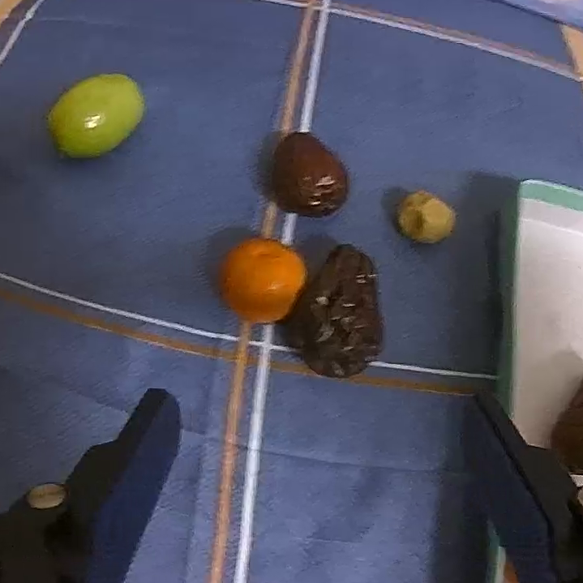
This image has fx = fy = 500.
**Question:** Split the photo with one vertical cut so the dark brown fruit at (309, 181) and the green fruit at (97, 111) land in different parts: is the green fruit at (97, 111) in the left or right part?
**Answer:** left

**Question:** Is the green fruit at (97, 111)'s center x pixel coordinate less than the dark brown fruit at (309, 181)'s?
**Answer:** yes

